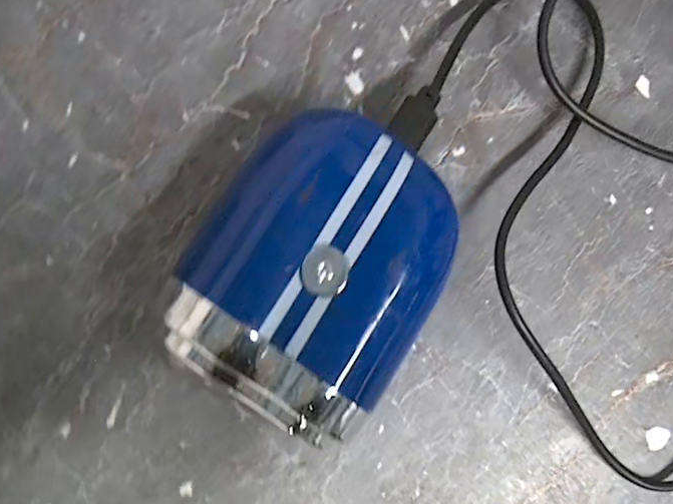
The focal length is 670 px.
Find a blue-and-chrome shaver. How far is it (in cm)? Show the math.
Position in the image: (318, 262)
Edge pixels: (237, 399), (398, 141)
Apparent size = √((398 − 237)² + (399 − 141)²) = 304 px
Real size ≈ 6.5 cm
Distance from the camera = focal length × real size / apparent size = 670 × 6.5 / 304 = 14.3 cm
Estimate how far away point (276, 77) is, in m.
0.176
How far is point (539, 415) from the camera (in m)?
0.192
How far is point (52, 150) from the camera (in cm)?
16.6
